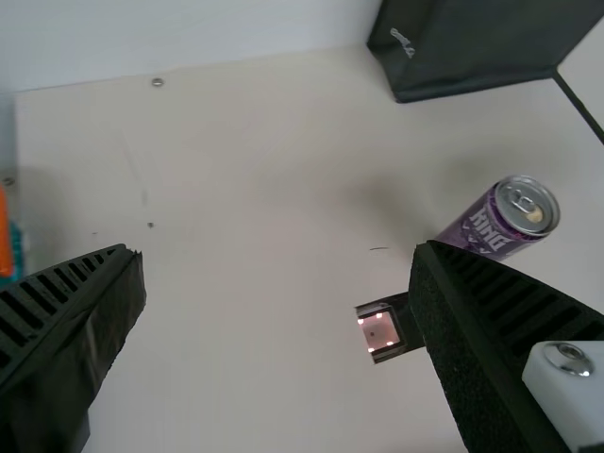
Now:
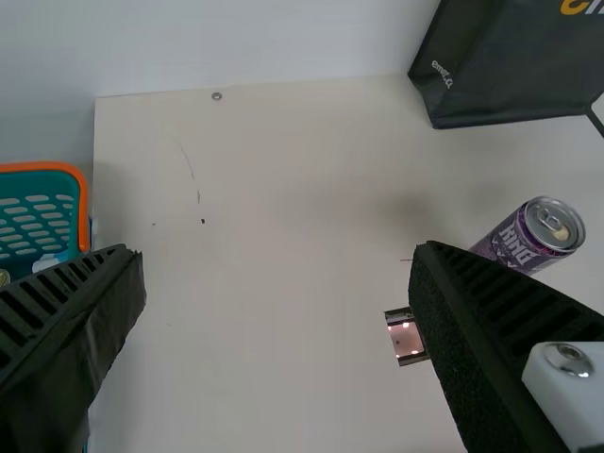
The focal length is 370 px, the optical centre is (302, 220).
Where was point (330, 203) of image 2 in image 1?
[291, 193]
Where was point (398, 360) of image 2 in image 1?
[372, 354]
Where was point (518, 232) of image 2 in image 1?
[490, 217]
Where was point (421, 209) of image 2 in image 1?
[388, 191]
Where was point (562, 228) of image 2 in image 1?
[536, 210]
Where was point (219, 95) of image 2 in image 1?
[160, 81]
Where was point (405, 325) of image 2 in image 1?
[378, 315]
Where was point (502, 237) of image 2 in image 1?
[473, 222]
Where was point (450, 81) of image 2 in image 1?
[412, 50]
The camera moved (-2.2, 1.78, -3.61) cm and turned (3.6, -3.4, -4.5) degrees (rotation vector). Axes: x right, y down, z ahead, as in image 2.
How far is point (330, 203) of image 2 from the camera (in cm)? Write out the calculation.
Same point in image 1: (291, 193)
Lens distortion: small
With the camera's turn undone = (291, 193) rotated by (-3.6, 3.4, 4.5) degrees = (314, 216)
Parallax in x = 314 - 330 = -16 px
Pixels from centre = 314 - 302 = 12 px
Depth = (focal length * move right - pixels from centre * move ahead) / parallax = (370 * (-2.2) - 12 * (-3.61)) / (-16) = (-814 - (-43.32)) / (-16) = -770.68 / (-16) = 48.2 cm
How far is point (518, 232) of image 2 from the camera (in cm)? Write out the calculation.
Same point in image 1: (490, 217)
Lens distortion: small
With the camera's turn undone = (490, 217) rotated by (-3.6, 3.4, 4.5) degrees = (518, 257)
Parallax in y = 257 - 232 = 25 px
Pixels from centre = 257 - 220 = 37 px
Depth = (focal length * move down - pixels from centre * move ahead) / parallax = (370 * 1.78 - 37 * (-3.61)) / 25 = (658.6 - (-133.57)) / 25 = 792.17 / 25 = 31.7 cm
